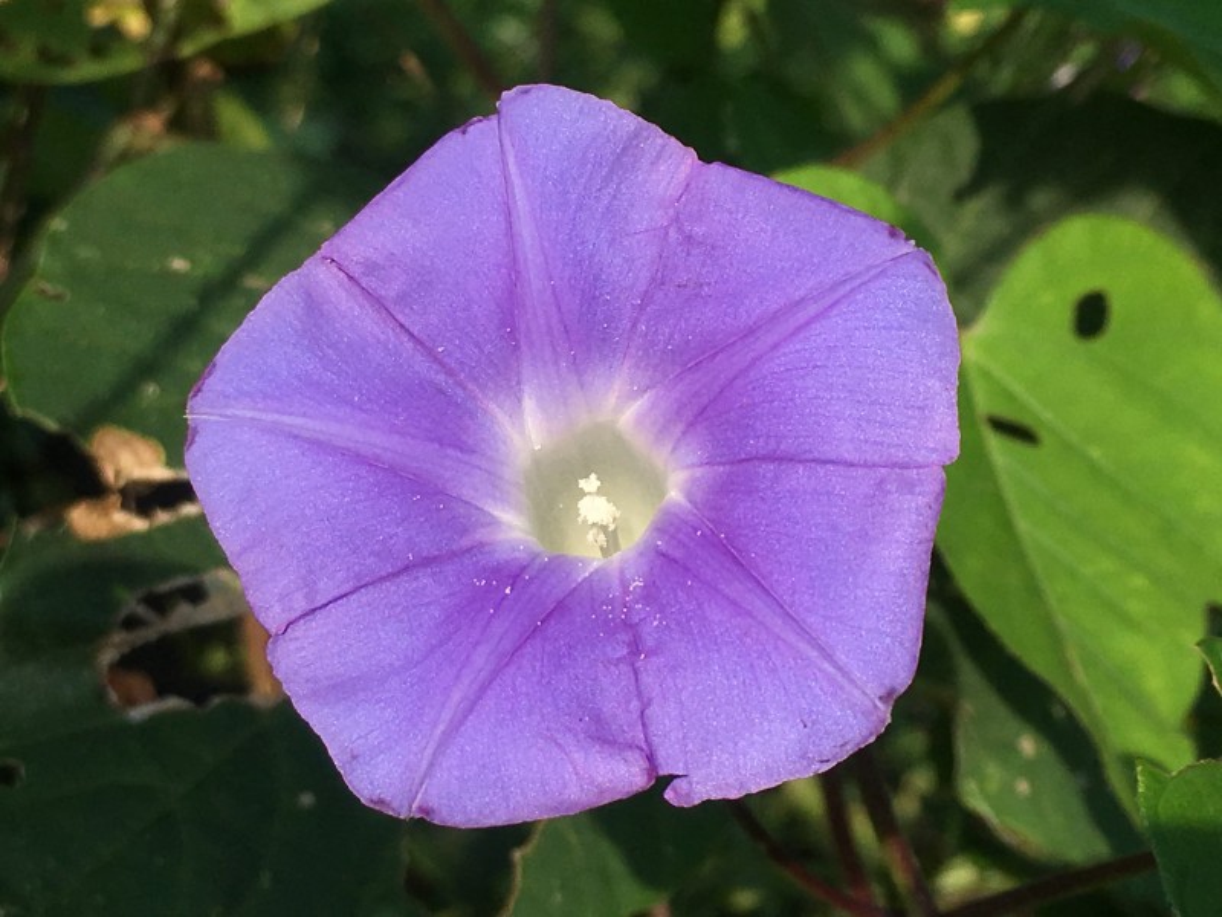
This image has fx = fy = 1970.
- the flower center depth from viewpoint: 7 inches
